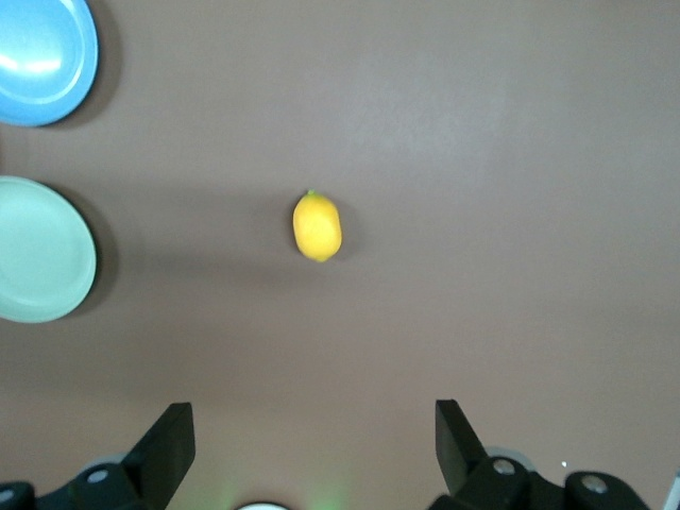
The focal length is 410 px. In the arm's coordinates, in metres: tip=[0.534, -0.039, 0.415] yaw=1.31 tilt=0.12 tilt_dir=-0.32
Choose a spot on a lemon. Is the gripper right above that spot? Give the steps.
Lemon: at (317, 228)
Going straight down, the gripper lands at: (332, 237)
Offset right in the picture ≈ -0.019 m
Offset up in the picture ≈ 0.012 m
Picture right, in the arm's axes = (cos(yaw), sin(yaw)) = (cos(1.31), sin(1.31)) = (0.258, 0.966)
Picture up, in the arm's axes = (-sin(yaw), cos(yaw)) = (-0.966, 0.258)
Move = offset right × picture right + offset up × picture up = -0.019 × (0.258, 0.966) + 0.012 × (-0.966, 0.258) = (-0.016, -0.015) m
Target = tip + move = (0.534, -0.039) + (-0.016, -0.015) = (0.518, -0.054) m
Length of the move = √((-0.016)² + (-0.015)²) = 0.022 m
Lined up (within 0.02 m)? 0.022 ≥ 0.02, so no
